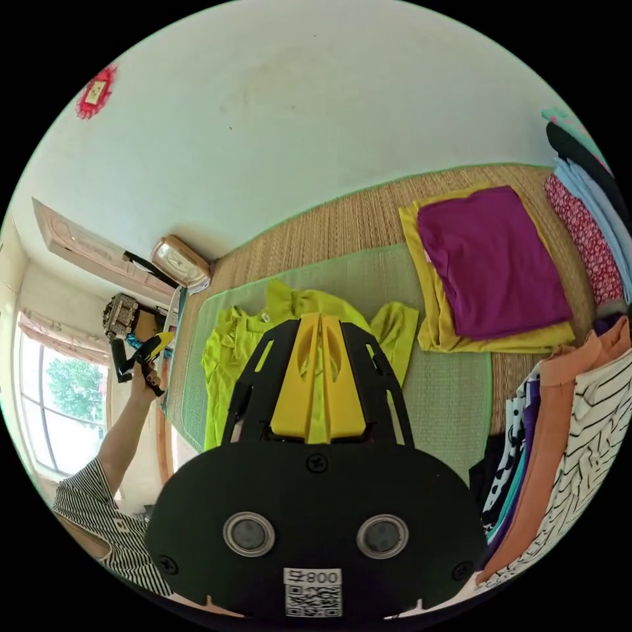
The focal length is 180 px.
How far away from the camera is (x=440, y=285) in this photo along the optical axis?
0.299 m

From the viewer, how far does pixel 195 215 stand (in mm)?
618

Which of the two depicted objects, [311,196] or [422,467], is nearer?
[422,467]

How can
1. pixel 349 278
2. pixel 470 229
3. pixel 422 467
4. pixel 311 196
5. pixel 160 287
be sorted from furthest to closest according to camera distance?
1. pixel 160 287
2. pixel 311 196
3. pixel 349 278
4. pixel 470 229
5. pixel 422 467

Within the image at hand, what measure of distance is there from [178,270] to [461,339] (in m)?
1.348

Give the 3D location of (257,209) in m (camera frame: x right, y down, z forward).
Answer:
(-0.239, -0.443, 0.624)

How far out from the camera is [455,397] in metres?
0.262

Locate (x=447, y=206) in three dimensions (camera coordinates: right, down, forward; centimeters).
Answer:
(29.4, -26.0, 30.3)

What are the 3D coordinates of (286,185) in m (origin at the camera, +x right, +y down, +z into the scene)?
(-0.106, -0.467, 0.526)

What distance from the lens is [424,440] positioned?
0.267 meters

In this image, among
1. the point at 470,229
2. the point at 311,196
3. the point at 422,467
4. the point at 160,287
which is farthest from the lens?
the point at 160,287

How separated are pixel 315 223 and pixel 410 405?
599 millimetres

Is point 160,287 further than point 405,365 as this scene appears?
Yes

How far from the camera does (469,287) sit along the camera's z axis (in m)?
0.256

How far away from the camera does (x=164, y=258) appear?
82.1cm

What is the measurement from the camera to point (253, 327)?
23.45 inches

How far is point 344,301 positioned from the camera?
40.2 cm

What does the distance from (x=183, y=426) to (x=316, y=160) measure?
1305mm

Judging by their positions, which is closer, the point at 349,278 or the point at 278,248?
the point at 349,278

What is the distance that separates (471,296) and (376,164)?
47.5cm

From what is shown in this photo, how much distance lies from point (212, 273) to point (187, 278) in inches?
10.00

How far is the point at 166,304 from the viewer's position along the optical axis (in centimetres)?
172.0

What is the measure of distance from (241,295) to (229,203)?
0.373 meters
